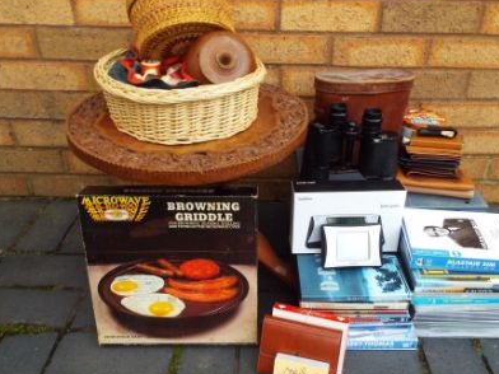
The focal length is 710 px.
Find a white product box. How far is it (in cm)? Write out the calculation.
Pixel: (341, 206)
Endpoints: (292, 216), (404, 202)
Size in pixels = √((404 - 292)² + (216 - 202)²) = 113 px
Physical size ≈ 22.2 cm
Distance = focal length · physical size / size in pixels = 710 · 22.2 / 113 = 139.5 cm
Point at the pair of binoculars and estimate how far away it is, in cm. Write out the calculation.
Pixel: (343, 146)
Endpoints: (304, 149), (397, 144)
Size in pixels = √((397 - 304)² + (149 - 144)²) = 93 px
Physical size ≈ 18.7 cm
Distance = focal length · physical size / size in pixels = 710 · 18.7 / 93 = 142.8 cm
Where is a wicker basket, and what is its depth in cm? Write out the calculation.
Pixel: (180, 107)
Endpoints: (107, 103), (257, 111)
Size in pixels = √((257 - 107)² + (111 - 103)²) = 150 px
Physical size ≈ 25.2 cm
Distance = focal length · physical size / size in pixels = 710 · 25.2 / 150 = 119.3 cm
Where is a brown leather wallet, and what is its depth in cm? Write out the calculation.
Pixel: (298, 345)
Endpoints: (260, 340), (339, 351)
Size in pixels = √((339 - 260)² + (351 - 340)²) = 80 px
Physical size ≈ 14.3 cm
Distance = focal length · physical size / size in pixels = 710 · 14.3 / 80 = 126.9 cm
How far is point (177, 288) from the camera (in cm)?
132.4
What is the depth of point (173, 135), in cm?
119.6
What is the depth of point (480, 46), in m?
1.64
